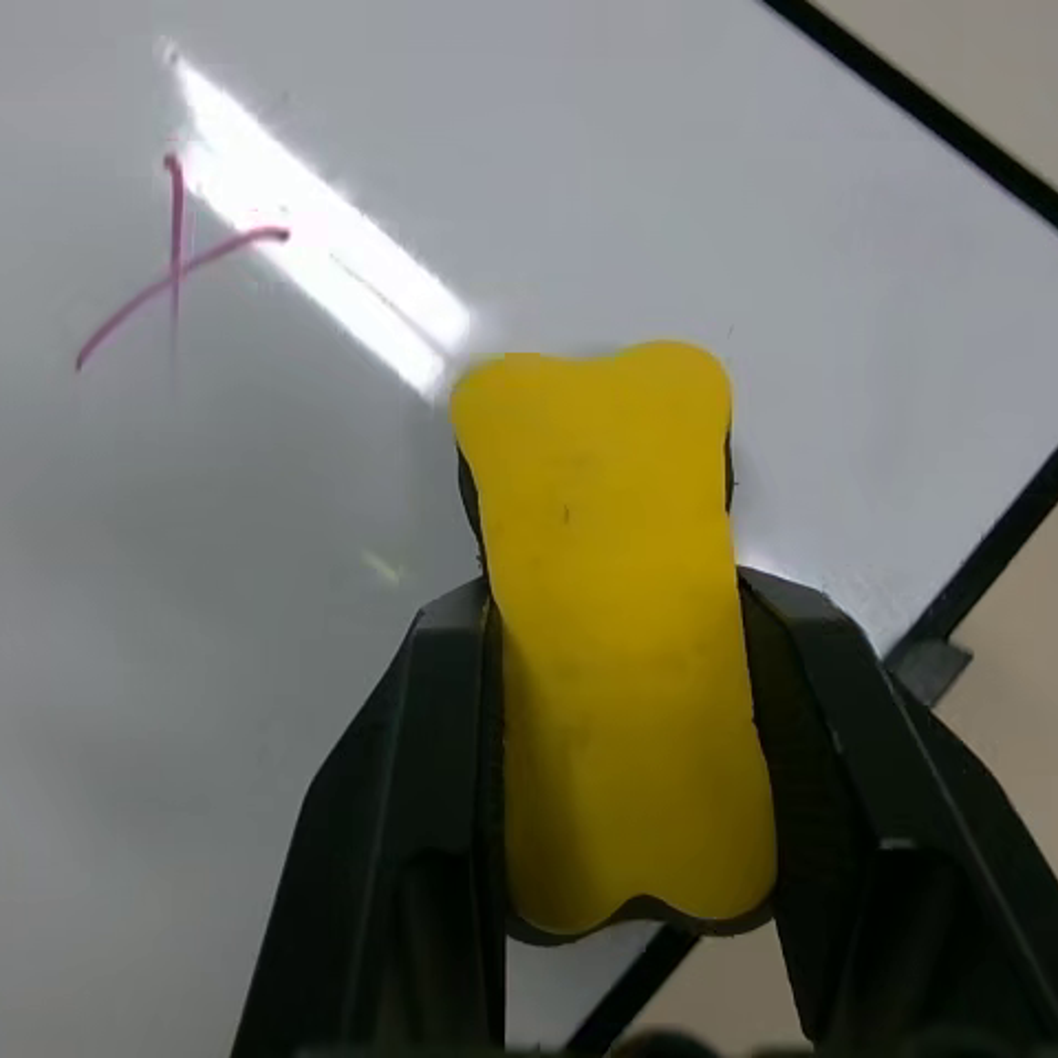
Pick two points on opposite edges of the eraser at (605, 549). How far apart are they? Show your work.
Actual span ≈ 5.9 cm
Edges: (586, 357), (642, 899)
Span in the image = √((642 - 586)² + (899 - 357)²) = 545 px
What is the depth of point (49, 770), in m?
0.121
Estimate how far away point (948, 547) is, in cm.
12.0
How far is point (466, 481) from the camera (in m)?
0.103
